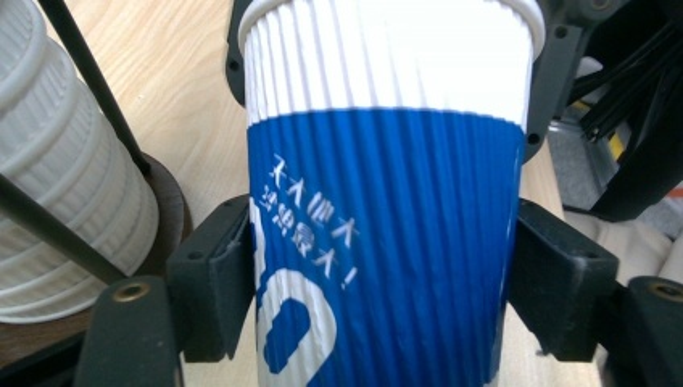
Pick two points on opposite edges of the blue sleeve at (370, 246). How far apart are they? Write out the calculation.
True size ≈ 5.0 cm
Endpoints: (258, 246), (511, 246)
Apparent size = 511 − 258 = 253 px
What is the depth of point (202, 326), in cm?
6.8
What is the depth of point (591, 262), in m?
0.06
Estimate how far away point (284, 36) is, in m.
0.06
